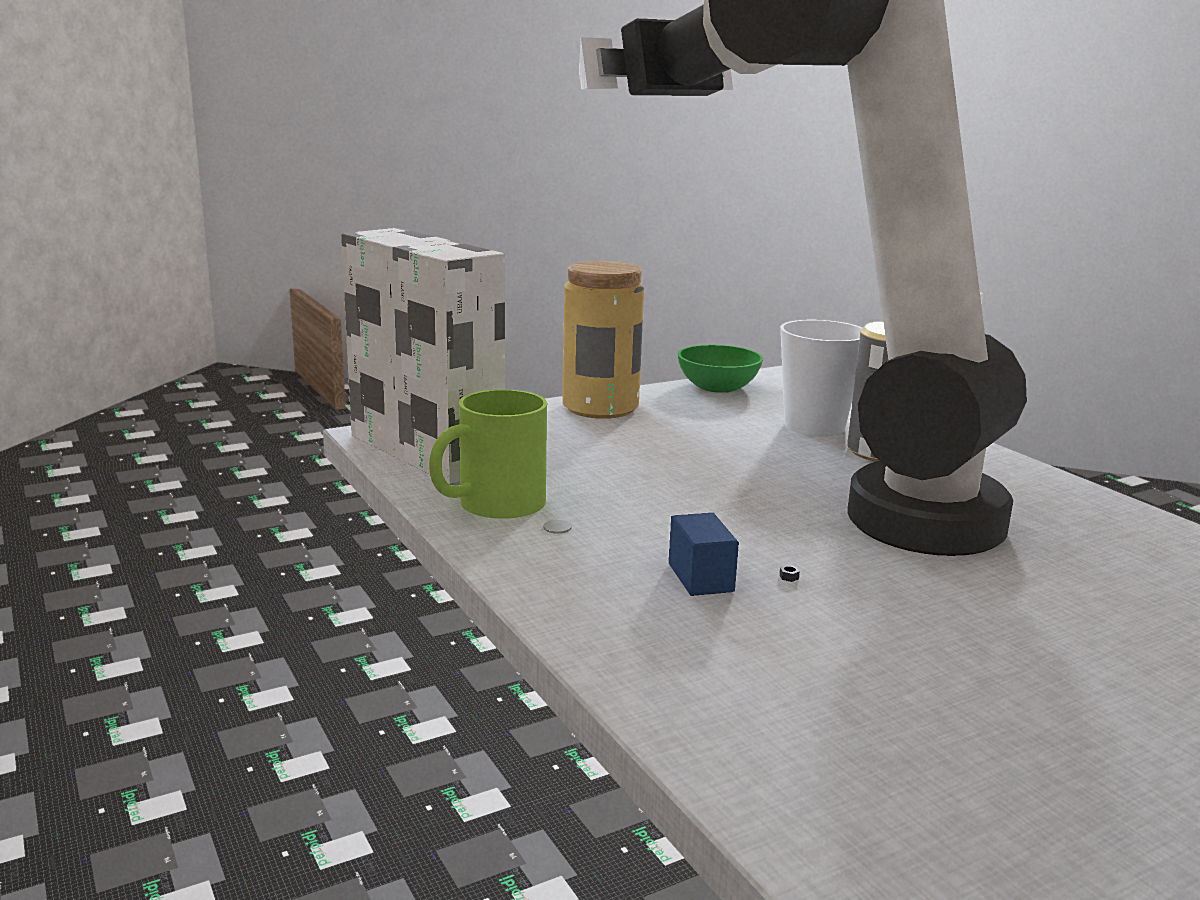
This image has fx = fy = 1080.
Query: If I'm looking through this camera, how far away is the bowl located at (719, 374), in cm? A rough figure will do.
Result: roughly 118 cm
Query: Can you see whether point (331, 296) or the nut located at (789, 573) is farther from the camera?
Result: point (331, 296)
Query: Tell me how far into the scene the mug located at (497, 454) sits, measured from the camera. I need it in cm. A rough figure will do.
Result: roughly 86 cm
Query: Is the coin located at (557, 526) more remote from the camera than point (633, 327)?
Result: no
